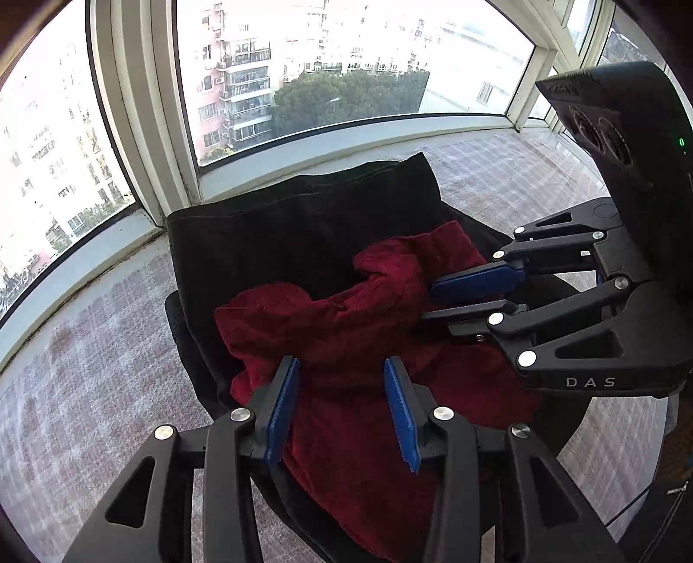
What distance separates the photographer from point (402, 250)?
0.156 metres

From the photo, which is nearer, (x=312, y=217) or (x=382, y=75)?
(x=312, y=217)

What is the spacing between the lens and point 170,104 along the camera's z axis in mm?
123

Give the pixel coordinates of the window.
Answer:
(303,74)

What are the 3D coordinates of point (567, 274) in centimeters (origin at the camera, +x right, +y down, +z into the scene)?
(30.1, -2.6, 26.2)

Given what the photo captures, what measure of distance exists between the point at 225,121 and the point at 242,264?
18.4 centimetres

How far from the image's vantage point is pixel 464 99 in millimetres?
411

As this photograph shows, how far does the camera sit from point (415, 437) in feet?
0.221

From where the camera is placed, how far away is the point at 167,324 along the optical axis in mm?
173

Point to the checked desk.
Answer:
(86, 367)

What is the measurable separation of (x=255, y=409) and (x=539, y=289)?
17.5 centimetres

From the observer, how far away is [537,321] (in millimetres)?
86

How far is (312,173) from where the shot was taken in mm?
277

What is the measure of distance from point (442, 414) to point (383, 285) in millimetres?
75

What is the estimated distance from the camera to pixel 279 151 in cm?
26.5

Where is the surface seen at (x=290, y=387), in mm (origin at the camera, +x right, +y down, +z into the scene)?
(-20, 35, 95)

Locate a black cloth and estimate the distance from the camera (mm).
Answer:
[281,234], 146 mm

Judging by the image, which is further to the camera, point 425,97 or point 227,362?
point 425,97

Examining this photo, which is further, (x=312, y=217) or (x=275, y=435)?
(x=312, y=217)

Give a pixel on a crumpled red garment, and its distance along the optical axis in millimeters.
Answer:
[346,347], 112 millimeters

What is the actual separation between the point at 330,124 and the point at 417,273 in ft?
0.862
